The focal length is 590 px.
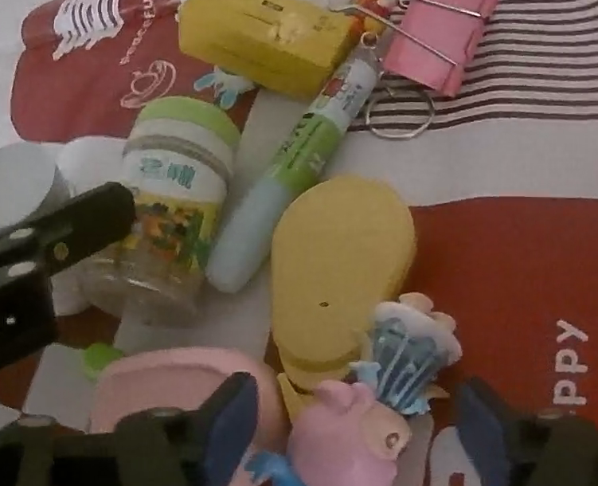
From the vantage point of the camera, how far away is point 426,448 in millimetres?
165

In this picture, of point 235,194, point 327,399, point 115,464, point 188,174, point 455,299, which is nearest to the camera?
point 115,464

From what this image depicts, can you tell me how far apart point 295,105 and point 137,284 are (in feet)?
0.38

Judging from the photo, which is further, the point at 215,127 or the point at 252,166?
the point at 252,166

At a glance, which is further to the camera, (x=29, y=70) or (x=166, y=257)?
(x=29, y=70)

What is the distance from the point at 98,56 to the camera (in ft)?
1.13

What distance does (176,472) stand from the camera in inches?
3.01

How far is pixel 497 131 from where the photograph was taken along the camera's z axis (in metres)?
0.22

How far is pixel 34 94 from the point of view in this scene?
13.81 inches

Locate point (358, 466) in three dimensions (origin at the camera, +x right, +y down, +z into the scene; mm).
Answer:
(15, 58, 146)

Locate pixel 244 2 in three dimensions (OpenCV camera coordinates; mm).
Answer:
(-25, -103, 241)

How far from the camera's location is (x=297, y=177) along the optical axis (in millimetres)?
223

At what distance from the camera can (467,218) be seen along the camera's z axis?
0.20 meters

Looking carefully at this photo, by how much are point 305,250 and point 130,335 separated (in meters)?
0.08

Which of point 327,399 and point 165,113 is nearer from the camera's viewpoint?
point 327,399

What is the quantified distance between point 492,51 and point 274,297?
145 millimetres

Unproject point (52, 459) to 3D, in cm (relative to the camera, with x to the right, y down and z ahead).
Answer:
(-3.7, 3.1, 7.9)

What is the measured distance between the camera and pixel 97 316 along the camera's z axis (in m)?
0.24

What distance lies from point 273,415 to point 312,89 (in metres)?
0.14

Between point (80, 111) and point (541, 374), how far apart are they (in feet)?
0.89

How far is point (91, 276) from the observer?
0.20 metres

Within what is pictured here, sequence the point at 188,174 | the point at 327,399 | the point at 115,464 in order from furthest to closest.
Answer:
1. the point at 188,174
2. the point at 327,399
3. the point at 115,464

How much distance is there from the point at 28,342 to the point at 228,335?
99 mm
